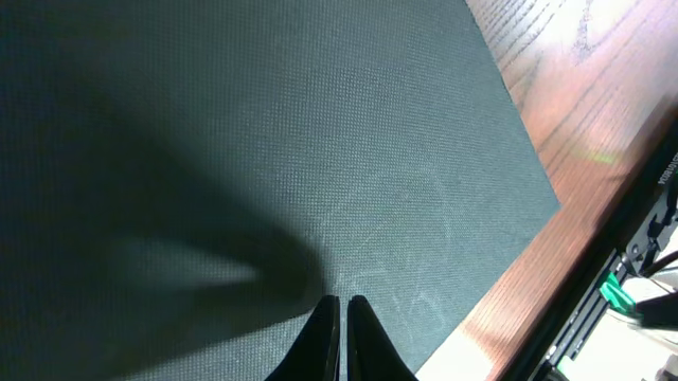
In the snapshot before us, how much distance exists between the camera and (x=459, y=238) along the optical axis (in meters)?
0.121

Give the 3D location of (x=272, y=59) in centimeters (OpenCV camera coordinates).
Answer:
(-1.7, -3.3, 8.6)

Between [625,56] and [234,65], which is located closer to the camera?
[234,65]

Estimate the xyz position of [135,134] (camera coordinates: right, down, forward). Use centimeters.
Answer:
(-4.4, -1.2, 7.3)

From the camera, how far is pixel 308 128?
9.0cm

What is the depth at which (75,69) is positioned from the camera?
0.222 ft

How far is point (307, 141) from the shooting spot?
0.090m

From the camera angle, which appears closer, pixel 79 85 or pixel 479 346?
pixel 79 85

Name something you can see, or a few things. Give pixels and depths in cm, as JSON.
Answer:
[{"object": "table", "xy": [561, 96], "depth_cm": 27.9}, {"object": "container", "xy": [266, 139], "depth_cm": 8.5}]

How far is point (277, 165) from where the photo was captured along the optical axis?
3.40 inches

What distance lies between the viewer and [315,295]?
9.6 centimetres

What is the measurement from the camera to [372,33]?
3.90 inches

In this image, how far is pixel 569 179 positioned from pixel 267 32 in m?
0.321

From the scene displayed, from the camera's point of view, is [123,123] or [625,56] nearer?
[123,123]

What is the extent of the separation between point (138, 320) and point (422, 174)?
86mm

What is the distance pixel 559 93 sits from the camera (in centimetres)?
27.7

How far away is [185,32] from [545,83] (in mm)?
276

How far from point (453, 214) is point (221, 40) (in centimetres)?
8.8
